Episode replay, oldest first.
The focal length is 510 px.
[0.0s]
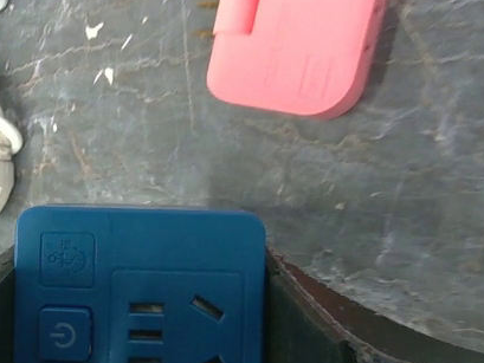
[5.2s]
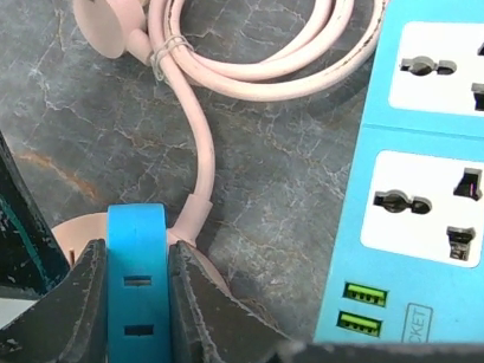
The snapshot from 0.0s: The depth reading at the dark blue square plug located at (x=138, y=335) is 11.2 cm.
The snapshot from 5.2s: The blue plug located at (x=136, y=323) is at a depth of 12.1 cm.
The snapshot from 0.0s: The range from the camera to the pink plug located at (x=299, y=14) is 18.1 cm.
